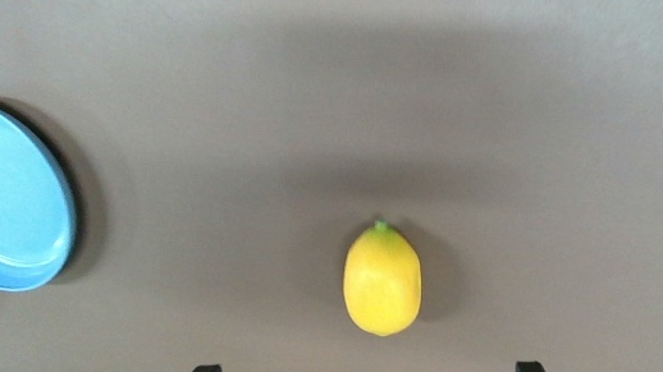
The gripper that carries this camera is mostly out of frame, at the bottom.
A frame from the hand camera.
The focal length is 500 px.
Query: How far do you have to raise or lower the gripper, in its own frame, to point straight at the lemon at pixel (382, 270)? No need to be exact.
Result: 0.03 m down
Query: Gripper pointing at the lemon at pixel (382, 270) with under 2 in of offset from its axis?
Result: yes
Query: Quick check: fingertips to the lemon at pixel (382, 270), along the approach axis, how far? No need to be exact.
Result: 0.21 m
